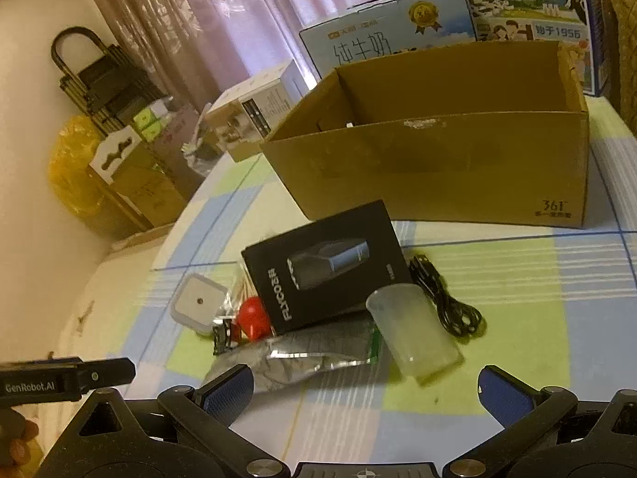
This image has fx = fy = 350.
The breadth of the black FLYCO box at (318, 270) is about 79 mm.
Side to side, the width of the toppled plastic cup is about 46 mm.
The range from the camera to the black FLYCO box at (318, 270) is 283 mm.
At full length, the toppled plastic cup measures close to 80 mm.
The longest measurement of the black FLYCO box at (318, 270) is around 124 mm.
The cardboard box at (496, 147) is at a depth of 257 mm.
